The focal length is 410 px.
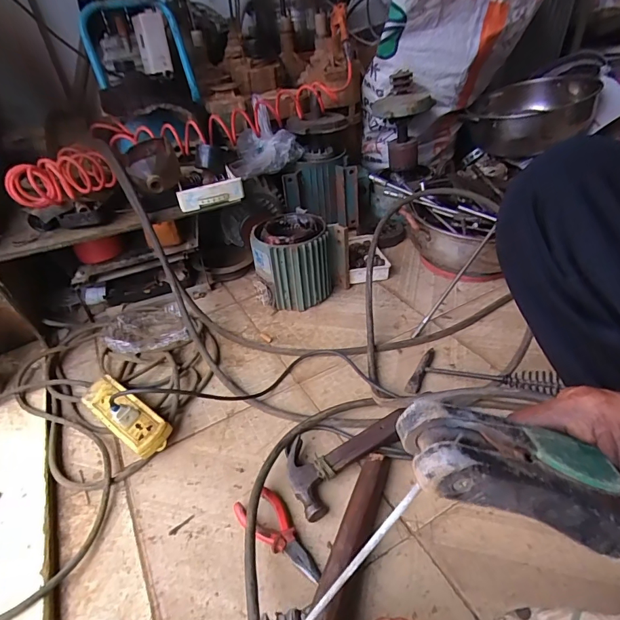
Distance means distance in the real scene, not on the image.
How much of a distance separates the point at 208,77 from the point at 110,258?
74.5cm

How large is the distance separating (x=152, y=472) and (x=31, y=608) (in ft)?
0.618

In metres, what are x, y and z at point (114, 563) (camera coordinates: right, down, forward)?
(-0.241, 0.313, 0.509)

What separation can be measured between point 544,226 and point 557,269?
0.127 feet

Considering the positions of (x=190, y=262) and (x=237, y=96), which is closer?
(x=190, y=262)

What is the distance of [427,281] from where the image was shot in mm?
915

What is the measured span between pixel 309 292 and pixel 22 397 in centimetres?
56.1

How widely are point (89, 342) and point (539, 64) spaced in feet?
4.782

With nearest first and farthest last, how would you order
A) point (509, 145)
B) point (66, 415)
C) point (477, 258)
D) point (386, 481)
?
point (386, 481)
point (66, 415)
point (477, 258)
point (509, 145)

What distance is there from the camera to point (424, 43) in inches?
38.93

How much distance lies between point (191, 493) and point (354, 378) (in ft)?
1.005

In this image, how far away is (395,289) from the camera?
35.51 inches

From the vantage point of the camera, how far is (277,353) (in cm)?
77.2

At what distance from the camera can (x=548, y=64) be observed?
126.5cm

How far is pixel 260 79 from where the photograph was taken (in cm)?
121.7

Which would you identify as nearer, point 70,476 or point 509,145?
point 70,476

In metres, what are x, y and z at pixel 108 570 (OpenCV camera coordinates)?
(-0.246, 0.318, 0.504)

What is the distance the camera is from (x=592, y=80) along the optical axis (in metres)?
1.104

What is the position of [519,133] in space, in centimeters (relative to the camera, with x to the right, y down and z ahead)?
(53.3, -44.7, 104.8)

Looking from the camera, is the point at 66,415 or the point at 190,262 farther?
the point at 190,262

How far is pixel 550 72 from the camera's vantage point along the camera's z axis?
1.255 metres

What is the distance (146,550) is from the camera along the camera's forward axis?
514 mm

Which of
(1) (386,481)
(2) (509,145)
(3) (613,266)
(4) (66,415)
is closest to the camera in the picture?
(3) (613,266)
